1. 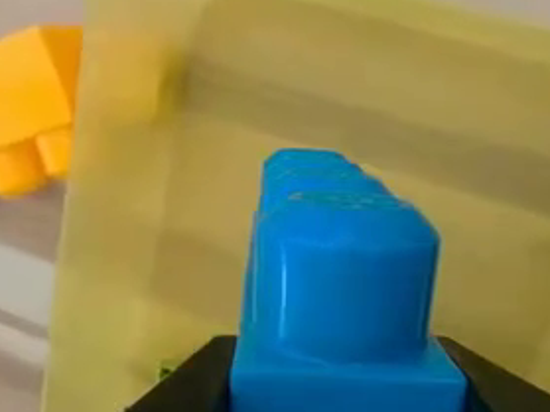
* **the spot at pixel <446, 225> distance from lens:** 0.250 m
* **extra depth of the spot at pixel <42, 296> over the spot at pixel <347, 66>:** 0.067 m
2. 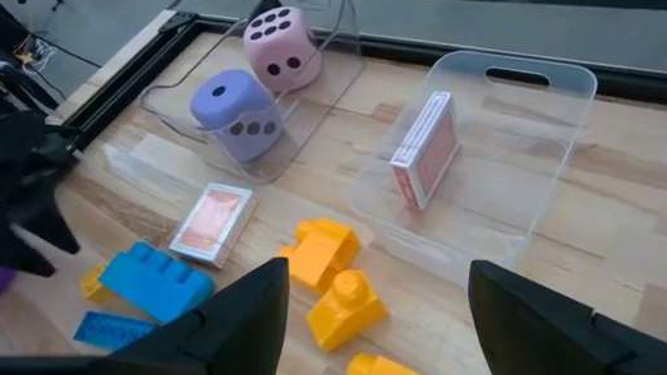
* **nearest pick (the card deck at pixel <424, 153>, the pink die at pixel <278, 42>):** The card deck
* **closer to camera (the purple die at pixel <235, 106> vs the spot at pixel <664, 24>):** The purple die at pixel <235, 106>
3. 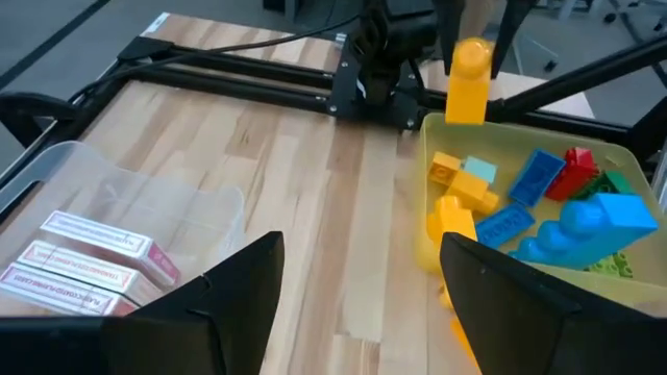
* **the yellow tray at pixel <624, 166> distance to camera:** 0.392 m
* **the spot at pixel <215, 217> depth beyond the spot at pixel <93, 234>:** 0.101 m
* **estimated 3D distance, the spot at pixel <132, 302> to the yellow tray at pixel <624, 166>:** 0.529 m
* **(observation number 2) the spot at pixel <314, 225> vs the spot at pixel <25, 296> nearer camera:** The spot at pixel <314, 225>
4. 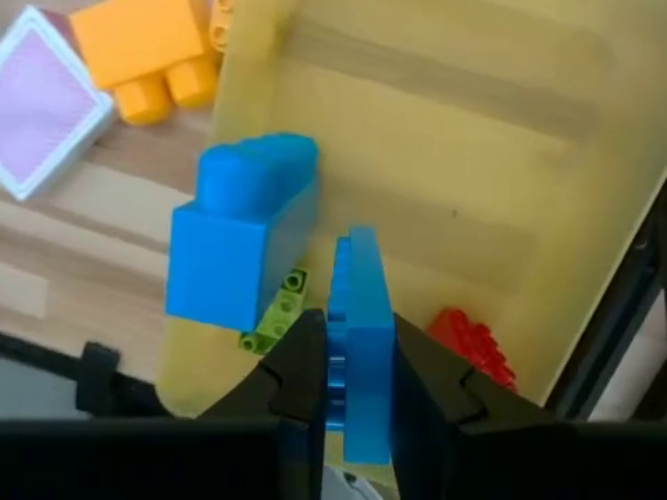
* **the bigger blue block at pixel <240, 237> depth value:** 0.140 m
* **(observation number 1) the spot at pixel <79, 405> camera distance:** 0.281 m
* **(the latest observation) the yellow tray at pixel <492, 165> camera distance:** 0.253 m
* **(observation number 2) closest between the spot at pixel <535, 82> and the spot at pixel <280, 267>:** The spot at pixel <280, 267>
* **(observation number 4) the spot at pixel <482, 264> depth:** 0.269 m
